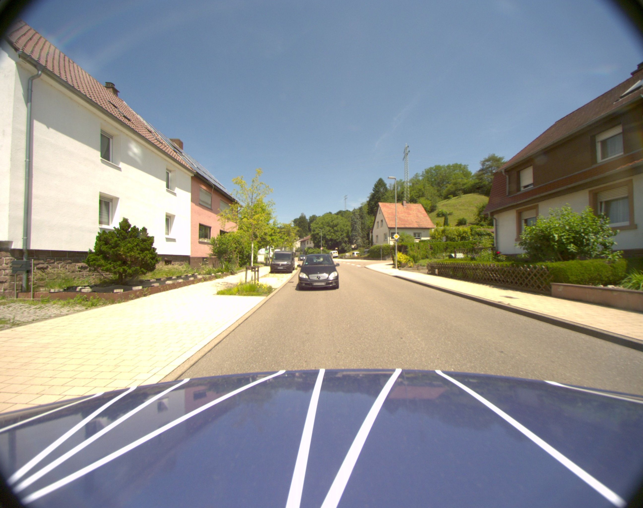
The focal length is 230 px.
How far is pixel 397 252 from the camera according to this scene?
24413 millimetres

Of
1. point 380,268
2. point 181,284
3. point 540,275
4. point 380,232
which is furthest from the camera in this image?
point 380,232

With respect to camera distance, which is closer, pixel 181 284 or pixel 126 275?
pixel 126 275

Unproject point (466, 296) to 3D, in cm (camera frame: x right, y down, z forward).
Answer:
(487, 135, 763)

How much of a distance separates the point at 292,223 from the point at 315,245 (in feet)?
171

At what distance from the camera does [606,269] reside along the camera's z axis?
632 centimetres

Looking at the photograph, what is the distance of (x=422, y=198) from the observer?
212ft

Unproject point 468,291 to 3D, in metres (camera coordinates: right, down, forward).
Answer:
(5.48, 1.32, 8.46)

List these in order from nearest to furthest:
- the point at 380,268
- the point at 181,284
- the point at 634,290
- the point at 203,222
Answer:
the point at 634,290 → the point at 181,284 → the point at 203,222 → the point at 380,268

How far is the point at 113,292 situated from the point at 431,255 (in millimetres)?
29516

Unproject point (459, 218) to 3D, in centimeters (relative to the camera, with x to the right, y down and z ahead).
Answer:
(3210, -883, 5311)

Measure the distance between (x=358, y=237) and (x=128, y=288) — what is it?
61.8 metres

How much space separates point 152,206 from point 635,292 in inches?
709

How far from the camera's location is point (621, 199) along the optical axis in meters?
8.47

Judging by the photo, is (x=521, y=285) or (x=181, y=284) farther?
(x=181, y=284)

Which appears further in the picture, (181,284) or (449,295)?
(181,284)

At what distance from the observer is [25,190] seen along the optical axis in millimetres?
6666

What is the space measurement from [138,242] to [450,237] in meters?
40.9

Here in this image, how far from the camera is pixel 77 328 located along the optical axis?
4.84 metres

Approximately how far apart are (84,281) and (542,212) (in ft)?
67.4

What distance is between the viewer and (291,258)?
1990 centimetres

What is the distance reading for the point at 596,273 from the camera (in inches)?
247

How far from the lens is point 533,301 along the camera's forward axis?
668 cm
